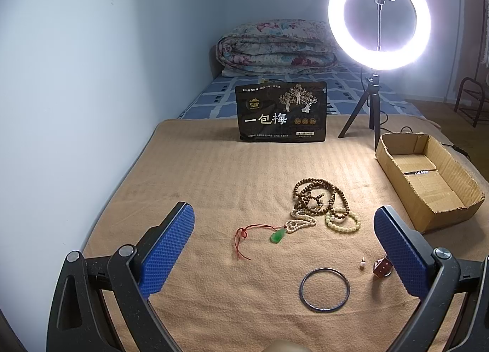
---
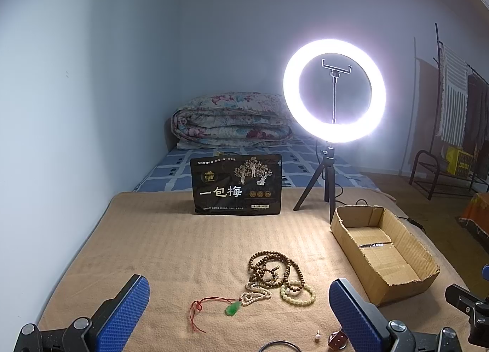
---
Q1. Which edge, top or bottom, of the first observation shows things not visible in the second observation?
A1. bottom

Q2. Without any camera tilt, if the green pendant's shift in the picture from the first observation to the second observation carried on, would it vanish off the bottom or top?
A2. bottom

